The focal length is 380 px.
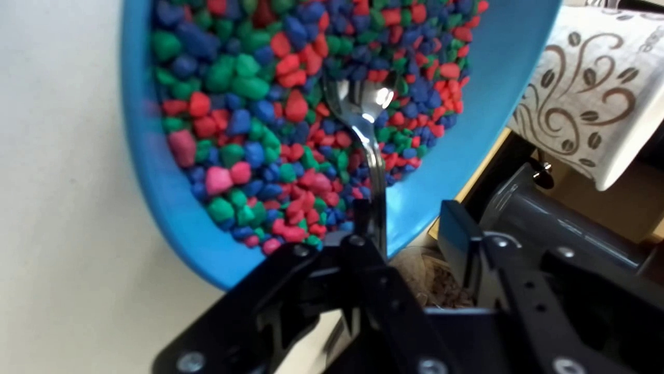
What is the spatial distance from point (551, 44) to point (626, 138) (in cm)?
5.6

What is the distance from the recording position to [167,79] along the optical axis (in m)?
0.097

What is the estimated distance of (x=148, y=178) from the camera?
0.075 meters

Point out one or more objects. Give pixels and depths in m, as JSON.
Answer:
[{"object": "silver spoon", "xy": [370, 151], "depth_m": 0.154}, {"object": "paper cup", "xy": [576, 93], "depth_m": 0.176}]

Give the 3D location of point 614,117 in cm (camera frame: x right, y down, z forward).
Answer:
(12.2, -3.1, 16.6)

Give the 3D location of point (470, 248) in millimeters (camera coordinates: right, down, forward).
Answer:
(50, 22, 139)

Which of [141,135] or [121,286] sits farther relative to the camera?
[121,286]

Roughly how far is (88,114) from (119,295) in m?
0.086

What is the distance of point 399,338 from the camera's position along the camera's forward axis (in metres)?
0.076

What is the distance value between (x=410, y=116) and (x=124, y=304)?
155 mm

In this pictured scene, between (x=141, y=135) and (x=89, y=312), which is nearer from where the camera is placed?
(x=141, y=135)

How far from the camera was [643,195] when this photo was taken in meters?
0.363

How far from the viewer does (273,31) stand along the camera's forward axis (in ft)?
0.354

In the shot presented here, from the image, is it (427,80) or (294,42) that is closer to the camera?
(294,42)

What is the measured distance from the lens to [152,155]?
77mm

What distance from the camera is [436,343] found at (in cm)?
7.4

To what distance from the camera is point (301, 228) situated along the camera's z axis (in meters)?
0.148

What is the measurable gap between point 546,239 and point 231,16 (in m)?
0.350
